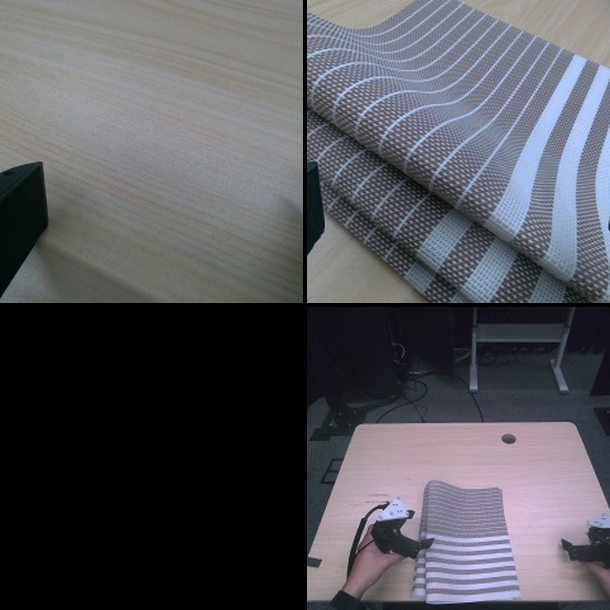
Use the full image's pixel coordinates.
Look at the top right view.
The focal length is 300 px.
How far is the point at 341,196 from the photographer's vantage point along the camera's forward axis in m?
0.148

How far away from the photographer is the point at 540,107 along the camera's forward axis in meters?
0.223

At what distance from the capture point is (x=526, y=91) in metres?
0.230

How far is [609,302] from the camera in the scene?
0.107 m

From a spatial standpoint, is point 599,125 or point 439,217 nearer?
point 439,217

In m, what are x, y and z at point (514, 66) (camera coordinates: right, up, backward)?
(0.045, 0.069, -0.246)

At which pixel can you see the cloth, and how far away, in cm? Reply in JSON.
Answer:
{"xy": [458, 138], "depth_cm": 12.6}

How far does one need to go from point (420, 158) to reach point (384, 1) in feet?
0.735

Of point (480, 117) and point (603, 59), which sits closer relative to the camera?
point (480, 117)

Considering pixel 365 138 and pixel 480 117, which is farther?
pixel 480 117

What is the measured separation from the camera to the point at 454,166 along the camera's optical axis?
115 mm

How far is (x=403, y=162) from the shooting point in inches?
4.66

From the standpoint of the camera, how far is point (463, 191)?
0.369 ft

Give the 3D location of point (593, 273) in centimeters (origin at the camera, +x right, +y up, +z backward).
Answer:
(4.8, -4.4, -11.0)

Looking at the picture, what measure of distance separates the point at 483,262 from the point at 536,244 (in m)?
0.025

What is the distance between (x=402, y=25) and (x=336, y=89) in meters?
0.158

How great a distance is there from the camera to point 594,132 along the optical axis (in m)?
0.216

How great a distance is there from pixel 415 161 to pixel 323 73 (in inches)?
2.28
